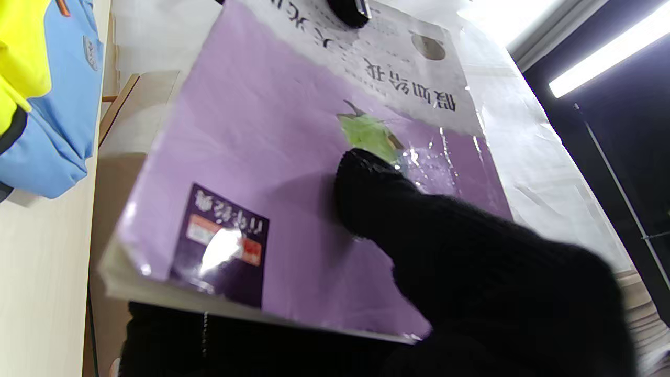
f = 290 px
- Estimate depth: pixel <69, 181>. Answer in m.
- 0.298 m
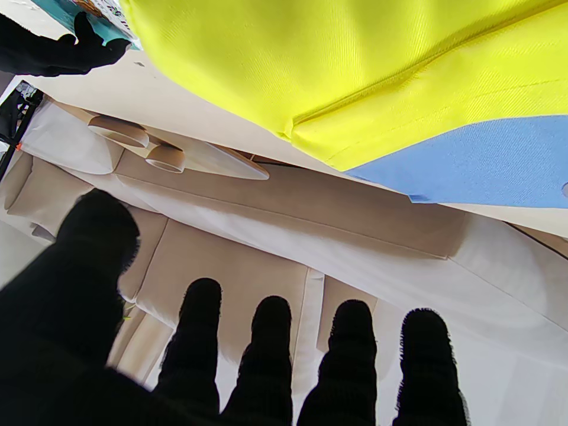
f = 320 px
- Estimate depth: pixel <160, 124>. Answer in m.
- 0.722 m
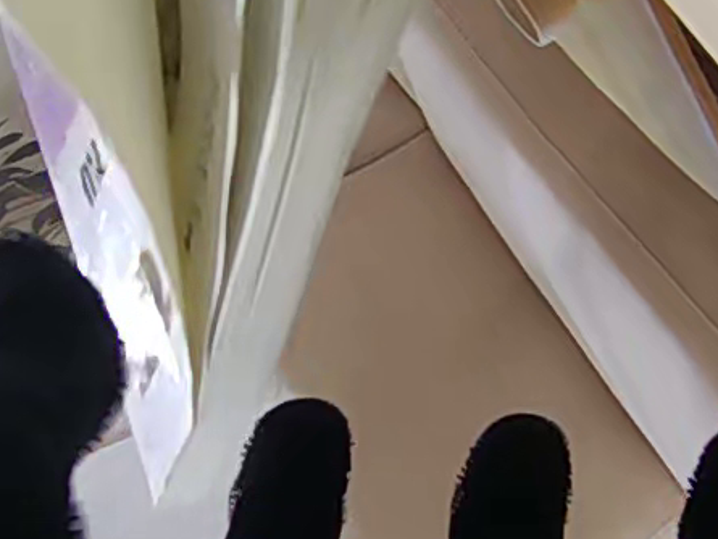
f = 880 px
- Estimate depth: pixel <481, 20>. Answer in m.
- 0.798 m
